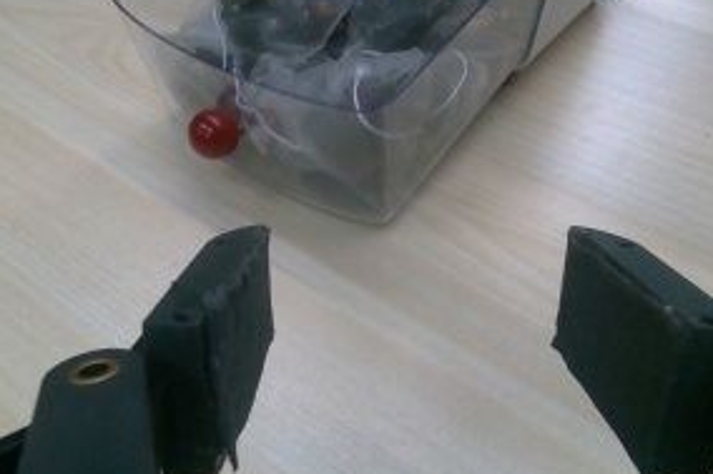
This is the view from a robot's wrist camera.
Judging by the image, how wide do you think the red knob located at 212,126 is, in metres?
0.017m
